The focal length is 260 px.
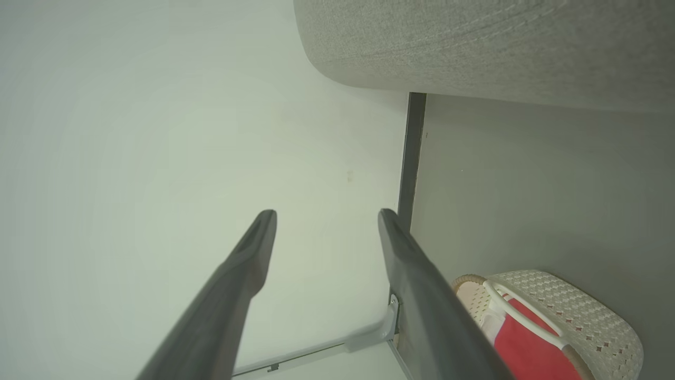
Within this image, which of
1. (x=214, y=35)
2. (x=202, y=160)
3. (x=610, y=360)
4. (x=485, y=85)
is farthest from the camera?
(x=202, y=160)

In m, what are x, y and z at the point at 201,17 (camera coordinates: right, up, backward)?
(-0.242, 0.340, -0.435)

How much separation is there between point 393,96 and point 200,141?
1.455 feet

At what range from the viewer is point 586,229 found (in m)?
0.36

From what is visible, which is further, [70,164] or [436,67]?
[70,164]

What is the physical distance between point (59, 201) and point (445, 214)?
84.3 centimetres

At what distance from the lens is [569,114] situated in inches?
13.79

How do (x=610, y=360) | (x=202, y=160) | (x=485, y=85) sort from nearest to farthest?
(x=485, y=85) → (x=610, y=360) → (x=202, y=160)

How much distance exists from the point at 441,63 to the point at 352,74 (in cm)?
16.9

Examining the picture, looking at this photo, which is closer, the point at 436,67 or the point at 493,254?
the point at 436,67

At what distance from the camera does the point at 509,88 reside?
154 mm

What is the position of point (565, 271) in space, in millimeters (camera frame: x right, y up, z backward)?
(362, -97, -394)

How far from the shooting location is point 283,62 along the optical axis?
1.664ft

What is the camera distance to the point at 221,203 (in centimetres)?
59.8

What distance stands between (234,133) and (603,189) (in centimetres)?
62.8

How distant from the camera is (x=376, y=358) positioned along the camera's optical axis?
896 millimetres

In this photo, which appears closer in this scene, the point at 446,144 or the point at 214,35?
the point at 214,35

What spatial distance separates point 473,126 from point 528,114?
0.11 m

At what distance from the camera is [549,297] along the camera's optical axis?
0.35 m

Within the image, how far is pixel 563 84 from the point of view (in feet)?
0.40

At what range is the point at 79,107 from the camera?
0.43 meters

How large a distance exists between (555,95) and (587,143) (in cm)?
29.5

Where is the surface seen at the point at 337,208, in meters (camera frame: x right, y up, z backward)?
(-0.002, 0.004, -0.701)
